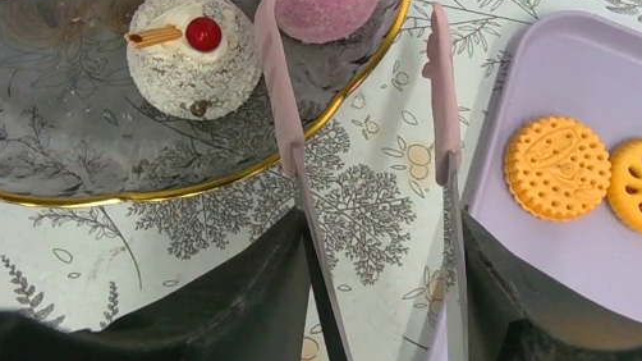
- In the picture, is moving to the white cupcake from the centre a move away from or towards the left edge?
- towards
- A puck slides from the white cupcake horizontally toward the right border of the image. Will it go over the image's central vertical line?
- yes
